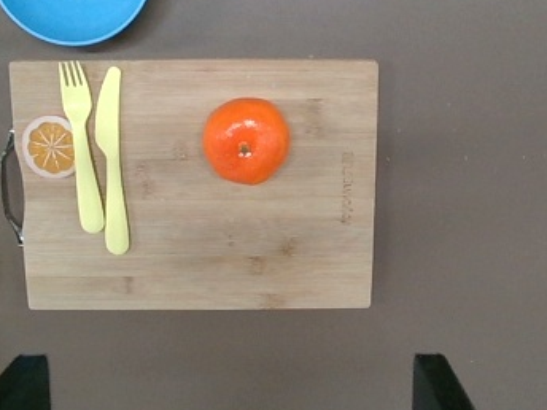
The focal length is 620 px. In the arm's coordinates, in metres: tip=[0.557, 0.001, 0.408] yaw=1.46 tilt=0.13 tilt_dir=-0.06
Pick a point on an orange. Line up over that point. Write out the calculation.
Orange: at (247, 129)
Spot straight below the gripper: (256, 122)
Error right in the picture ≈ -0.008 m
Error up in the picture ≈ -0.005 m
Picture right, in the arm's axes = (cos(yaw), sin(yaw)) = (cos(1.46), sin(1.46)) = (0.111, 0.994)
Picture up, in the arm's axes = (-sin(yaw), cos(yaw)) = (-0.994, 0.111)
Move = error right * picture right + error up * picture up = -0.008 * (0.111, 0.994) + (-0.005) * (-0.994, 0.111) = (0.004, -0.009) m
Goal = tip + move = (0.557, 0.001) + (0.004, -0.009) = (0.561, -0.008) m
Distance to move = sqrt(0.004^2 + (-0.009)^2) = 0.010 m
Lined up to begin with (within 0.02 m)? 0.010 < 0.02, so yes
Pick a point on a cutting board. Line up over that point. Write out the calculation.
Cutting board: at (279, 243)
Spot straight below the gripper: (256, 122)
Error right in the picture ≈ 0.017 m
Error up in the picture ≈ -0.126 m
Picture right, in the arm's axes = (cos(yaw), sin(yaw)) = (cos(1.46), sin(1.46)) = (0.111, 0.994)
Picture up, in the arm's axes = (-sin(yaw), cos(yaw)) = (-0.994, 0.111)
Move = error right * picture right + error up * picture up = 0.017 * (0.111, 0.994) + (-0.126) * (-0.994, 0.111) = (0.127, 0.003) m
Goal = tip + move = (0.557, 0.001) + (0.127, 0.003) = (0.684, 0.004) m
Distance to move = sqrt(0.127^2 + 0.003^2) = 0.127 m
Lined up to begin with (within 0.02 m)? 0.127 >= 0.02, so no
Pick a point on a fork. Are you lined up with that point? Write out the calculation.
Fork: at (78, 104)
Spot straight below the gripper: (256, 122)
Error right in the picture ≈ -0.158 m
Error up in the picture ≈ 0.012 m
Picture right, in the arm's axes = (cos(yaw), sin(yaw)) = (cos(1.46), sin(1.46)) = (0.111, 0.994)
Picture up, in the arm's axes = (-sin(yaw), cos(yaw)) = (-0.994, 0.111)
Move = error right * picture right + error up * picture up = -0.158 * (0.111, 0.994) + 0.012 * (-0.994, 0.111) = (-0.029, -0.156) m
Goal = tip + move = (0.557, 0.001) + (-0.029, -0.156) = (0.528, -0.155) m
Distance to move = sqrt((-0.029)^2 + (-0.156)^2) = 0.159 m
Lined up (within 0.02 m)? 0.159 >= 0.02, so no
